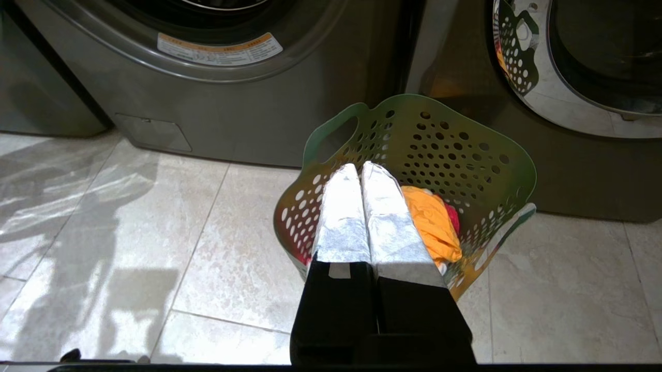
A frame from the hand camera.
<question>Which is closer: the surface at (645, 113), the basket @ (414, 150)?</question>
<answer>the surface at (645, 113)</answer>
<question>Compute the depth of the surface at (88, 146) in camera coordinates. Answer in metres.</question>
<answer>approx. 0.932 m</answer>
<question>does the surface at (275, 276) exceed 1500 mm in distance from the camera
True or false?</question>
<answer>false</answer>
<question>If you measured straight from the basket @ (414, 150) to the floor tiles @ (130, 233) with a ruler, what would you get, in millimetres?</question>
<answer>approx. 689 mm</answer>
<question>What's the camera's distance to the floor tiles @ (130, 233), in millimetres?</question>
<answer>approx. 798 mm</answer>
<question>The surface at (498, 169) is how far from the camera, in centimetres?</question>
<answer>approx. 60.9 cm</answer>
